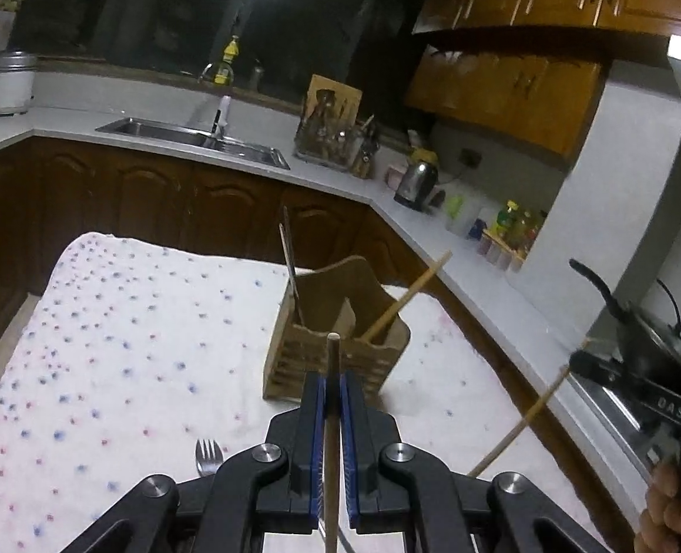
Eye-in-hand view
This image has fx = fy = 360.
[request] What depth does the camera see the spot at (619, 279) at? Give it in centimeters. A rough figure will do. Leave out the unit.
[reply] 85
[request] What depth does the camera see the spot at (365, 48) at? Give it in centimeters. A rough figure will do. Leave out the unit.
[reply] 176
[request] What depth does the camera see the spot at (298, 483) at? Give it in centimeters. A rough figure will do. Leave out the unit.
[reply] 8
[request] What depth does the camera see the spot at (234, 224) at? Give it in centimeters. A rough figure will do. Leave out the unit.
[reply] 134
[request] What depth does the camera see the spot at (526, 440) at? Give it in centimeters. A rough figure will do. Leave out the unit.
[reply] 52
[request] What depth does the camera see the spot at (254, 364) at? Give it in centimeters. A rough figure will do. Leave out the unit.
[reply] 48
